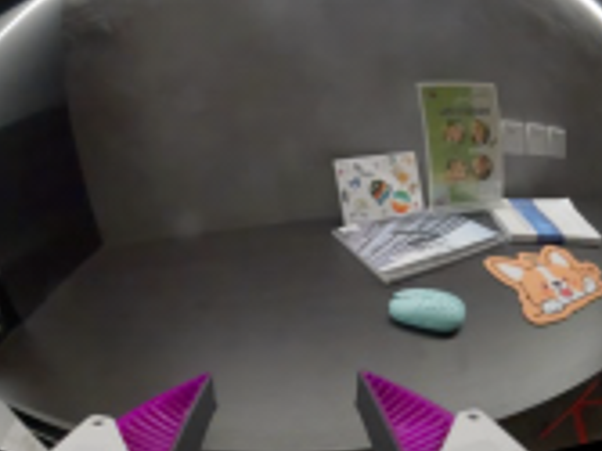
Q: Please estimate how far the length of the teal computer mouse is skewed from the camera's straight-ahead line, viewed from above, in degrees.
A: About 60°.
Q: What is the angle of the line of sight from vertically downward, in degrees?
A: About 69°.
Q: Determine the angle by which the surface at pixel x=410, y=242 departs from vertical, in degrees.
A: About 89°.
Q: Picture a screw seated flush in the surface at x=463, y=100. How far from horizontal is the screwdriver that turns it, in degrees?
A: About 0°.
